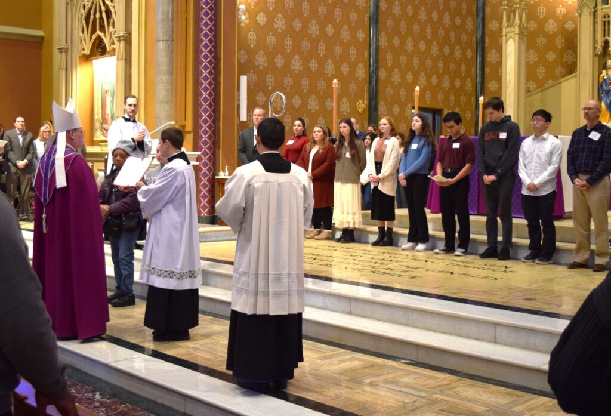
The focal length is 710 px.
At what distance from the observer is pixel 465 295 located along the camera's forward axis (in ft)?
17.0

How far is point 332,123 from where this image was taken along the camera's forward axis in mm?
12383

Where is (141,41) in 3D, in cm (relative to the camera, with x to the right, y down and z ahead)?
(-248, -252, 1070)

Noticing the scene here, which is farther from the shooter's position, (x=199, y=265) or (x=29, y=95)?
(x=29, y=95)

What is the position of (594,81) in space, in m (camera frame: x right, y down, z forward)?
(4.56, -2.00, 11.16)

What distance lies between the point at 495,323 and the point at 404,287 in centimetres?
125

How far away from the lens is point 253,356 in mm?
3635

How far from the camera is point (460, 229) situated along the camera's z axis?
7480 mm

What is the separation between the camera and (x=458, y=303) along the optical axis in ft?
16.0

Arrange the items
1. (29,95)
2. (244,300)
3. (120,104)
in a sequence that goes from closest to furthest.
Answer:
(244,300), (120,104), (29,95)

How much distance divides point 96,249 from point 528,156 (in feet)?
14.2

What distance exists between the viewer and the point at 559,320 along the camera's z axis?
4324 millimetres

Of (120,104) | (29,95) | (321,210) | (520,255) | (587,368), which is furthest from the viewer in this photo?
(29,95)

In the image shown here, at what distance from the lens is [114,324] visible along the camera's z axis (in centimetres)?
532

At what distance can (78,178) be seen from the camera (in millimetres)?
4613

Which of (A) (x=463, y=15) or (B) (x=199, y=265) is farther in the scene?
(A) (x=463, y=15)

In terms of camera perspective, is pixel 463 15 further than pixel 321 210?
Yes

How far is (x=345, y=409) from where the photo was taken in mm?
3451

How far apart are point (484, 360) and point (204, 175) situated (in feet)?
22.2

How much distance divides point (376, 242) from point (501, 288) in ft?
9.95

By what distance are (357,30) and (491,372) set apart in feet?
31.8

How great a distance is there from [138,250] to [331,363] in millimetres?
4285

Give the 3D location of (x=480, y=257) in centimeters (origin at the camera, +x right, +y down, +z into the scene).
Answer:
(180, 51, 728)
